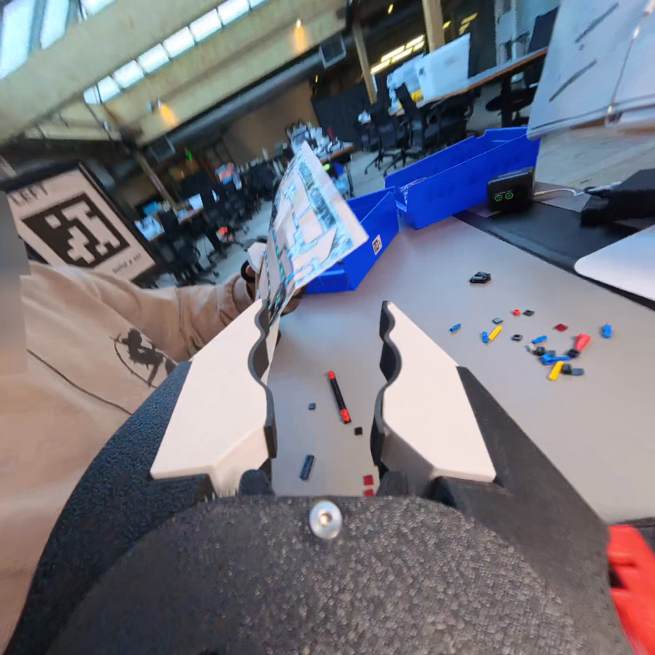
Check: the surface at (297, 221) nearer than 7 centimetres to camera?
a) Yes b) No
b
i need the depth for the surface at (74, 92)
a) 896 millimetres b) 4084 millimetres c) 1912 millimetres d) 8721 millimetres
b
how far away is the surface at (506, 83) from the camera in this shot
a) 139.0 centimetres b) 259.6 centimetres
b
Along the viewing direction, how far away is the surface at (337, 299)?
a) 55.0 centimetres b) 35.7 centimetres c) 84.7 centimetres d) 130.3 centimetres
a
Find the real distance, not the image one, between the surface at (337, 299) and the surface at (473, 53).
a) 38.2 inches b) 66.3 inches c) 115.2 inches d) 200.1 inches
d
